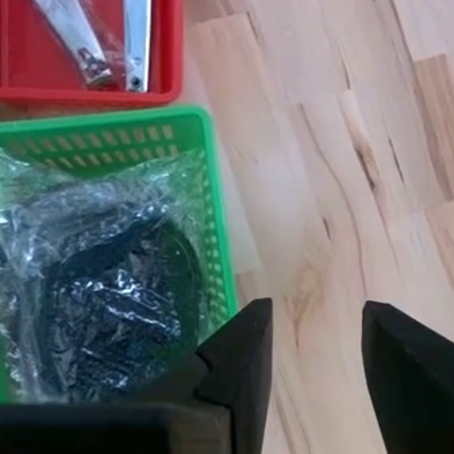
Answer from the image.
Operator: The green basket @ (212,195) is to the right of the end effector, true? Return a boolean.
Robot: false
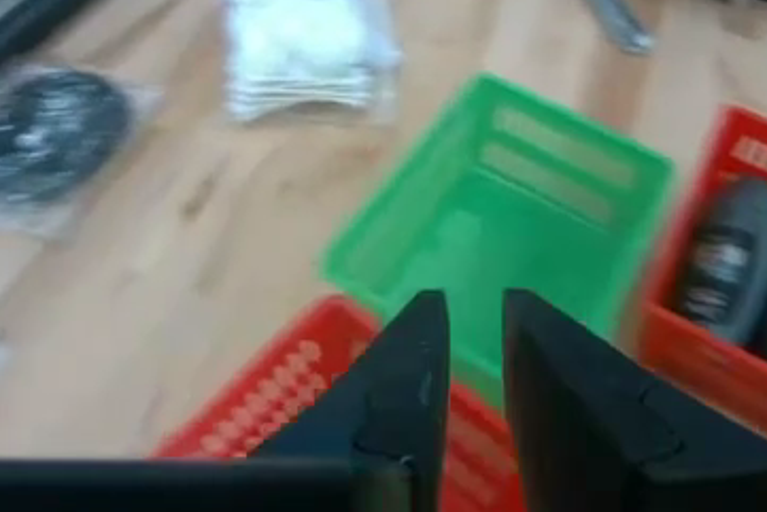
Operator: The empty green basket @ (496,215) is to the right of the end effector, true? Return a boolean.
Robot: true
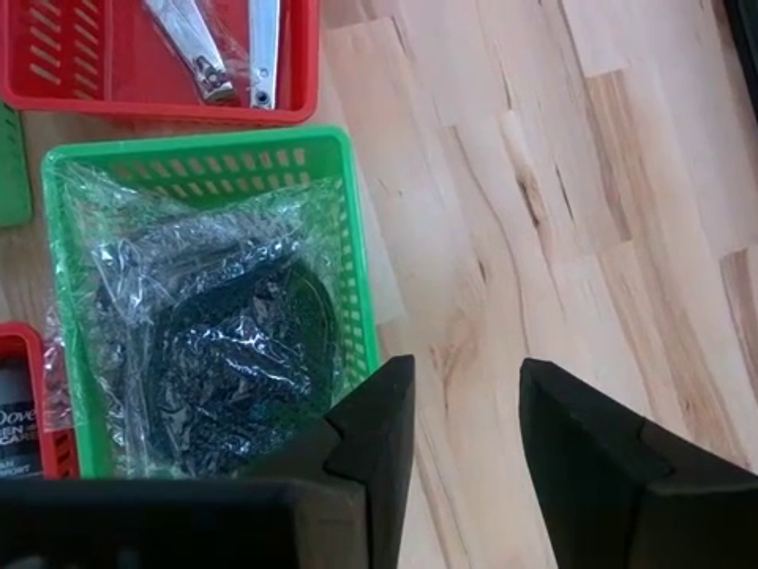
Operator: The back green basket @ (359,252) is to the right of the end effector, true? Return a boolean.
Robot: false
